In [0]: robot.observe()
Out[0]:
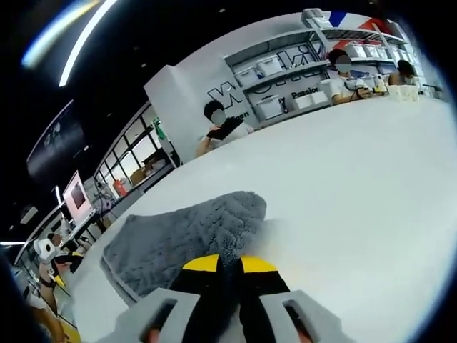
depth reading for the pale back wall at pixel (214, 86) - 7 ft
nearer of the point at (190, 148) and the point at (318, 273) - the point at (318, 273)
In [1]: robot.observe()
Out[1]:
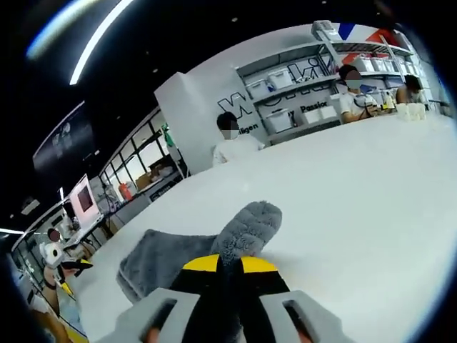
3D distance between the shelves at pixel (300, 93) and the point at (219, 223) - 9 ft
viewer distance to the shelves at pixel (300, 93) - 7 ft
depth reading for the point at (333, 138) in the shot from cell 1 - 2 ft
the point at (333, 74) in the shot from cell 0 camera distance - 5 ft
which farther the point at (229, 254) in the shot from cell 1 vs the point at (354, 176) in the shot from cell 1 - the point at (354, 176) in the shot from cell 1
